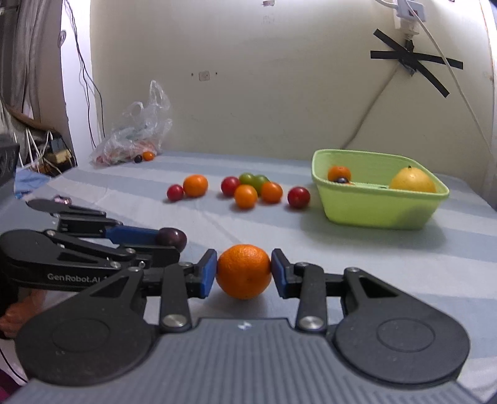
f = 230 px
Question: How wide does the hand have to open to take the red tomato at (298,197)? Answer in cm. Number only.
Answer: 3.0

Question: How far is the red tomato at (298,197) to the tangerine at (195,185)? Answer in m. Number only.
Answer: 0.155

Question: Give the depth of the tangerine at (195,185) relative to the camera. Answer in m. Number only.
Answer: 0.344

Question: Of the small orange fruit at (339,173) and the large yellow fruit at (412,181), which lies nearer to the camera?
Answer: large yellow fruit

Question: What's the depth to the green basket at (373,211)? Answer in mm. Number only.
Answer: 221

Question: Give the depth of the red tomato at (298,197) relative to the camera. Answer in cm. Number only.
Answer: 28.7

